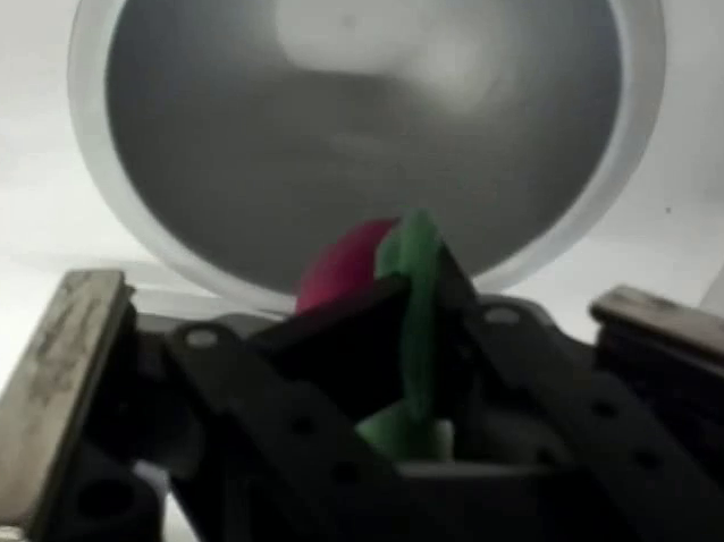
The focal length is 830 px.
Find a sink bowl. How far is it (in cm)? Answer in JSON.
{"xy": [367, 142], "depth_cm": 25.2}
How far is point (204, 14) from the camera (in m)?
0.224
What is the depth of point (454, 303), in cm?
13.6
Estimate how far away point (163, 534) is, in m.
0.089
